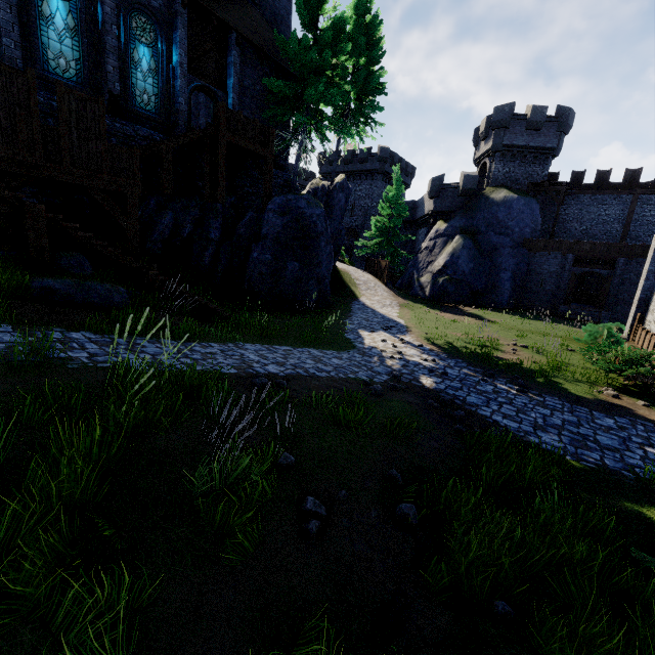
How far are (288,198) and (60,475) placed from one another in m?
16.1

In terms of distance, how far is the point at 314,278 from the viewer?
1909cm

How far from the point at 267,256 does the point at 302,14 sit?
12.3 metres

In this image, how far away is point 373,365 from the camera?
10.4 metres

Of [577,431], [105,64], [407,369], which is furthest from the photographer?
[105,64]

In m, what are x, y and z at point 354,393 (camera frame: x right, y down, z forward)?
(0.57, 1.40, 6.94)

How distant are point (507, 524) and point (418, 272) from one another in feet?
95.4

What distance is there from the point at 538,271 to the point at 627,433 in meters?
23.2

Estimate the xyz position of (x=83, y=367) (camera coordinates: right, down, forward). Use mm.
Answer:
(-3852, 638, 5168)

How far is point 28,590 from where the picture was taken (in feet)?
7.97

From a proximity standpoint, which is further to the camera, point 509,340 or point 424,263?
point 424,263

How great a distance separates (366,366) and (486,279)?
2165cm

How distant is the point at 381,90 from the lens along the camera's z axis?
21922mm

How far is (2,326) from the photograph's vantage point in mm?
5875

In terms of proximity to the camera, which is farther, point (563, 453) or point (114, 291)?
point (114, 291)

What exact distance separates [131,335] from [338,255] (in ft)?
68.4

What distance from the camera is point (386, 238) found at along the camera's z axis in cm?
3294

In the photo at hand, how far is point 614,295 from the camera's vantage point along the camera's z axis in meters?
24.5

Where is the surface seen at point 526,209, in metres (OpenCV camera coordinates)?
(16.92, -10.05, 27.84)

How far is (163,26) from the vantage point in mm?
14406

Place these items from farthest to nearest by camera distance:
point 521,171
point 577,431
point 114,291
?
point 521,171 > point 114,291 > point 577,431

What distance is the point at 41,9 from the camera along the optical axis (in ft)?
37.2

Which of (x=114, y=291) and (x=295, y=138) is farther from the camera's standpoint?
(x=295, y=138)
